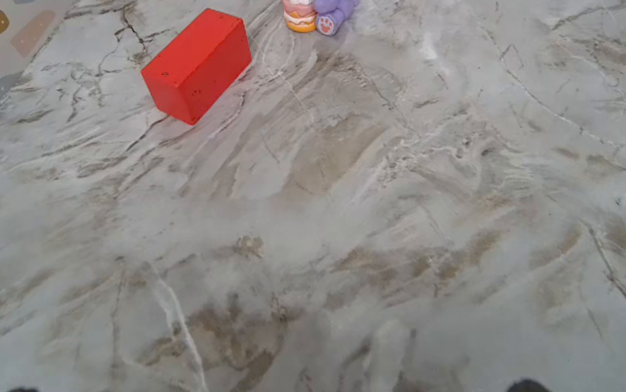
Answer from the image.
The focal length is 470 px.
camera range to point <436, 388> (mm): 174
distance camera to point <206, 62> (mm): 239
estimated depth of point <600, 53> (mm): 250
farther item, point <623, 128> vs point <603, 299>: point <623, 128>
